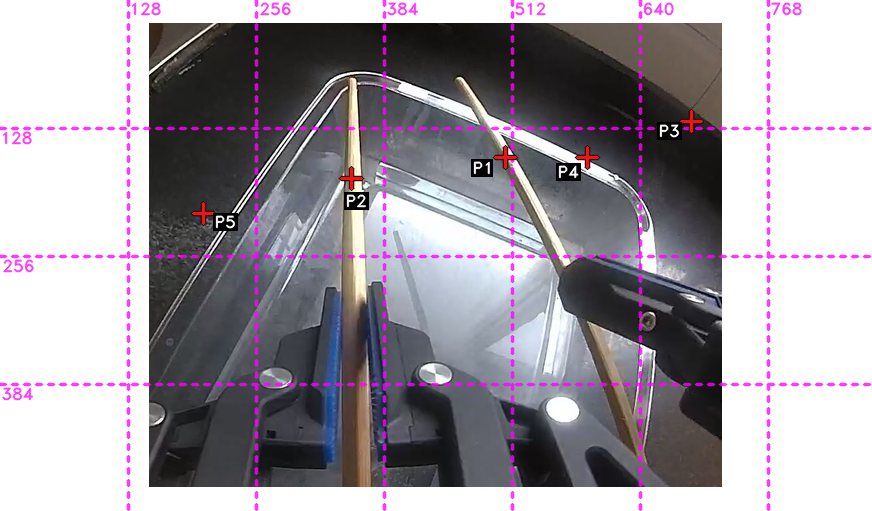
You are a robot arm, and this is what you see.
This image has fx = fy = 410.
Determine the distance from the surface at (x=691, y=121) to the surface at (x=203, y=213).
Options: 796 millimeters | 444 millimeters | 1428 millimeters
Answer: 444 millimeters
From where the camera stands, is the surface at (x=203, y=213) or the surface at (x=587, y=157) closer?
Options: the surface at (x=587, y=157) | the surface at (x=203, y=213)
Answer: the surface at (x=203, y=213)
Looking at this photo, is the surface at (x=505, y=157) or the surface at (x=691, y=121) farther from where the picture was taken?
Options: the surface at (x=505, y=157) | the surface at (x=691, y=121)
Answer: the surface at (x=691, y=121)
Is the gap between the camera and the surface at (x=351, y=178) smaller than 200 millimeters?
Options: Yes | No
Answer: Yes
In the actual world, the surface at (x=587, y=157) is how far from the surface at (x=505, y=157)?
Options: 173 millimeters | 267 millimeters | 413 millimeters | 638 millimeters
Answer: 173 millimeters
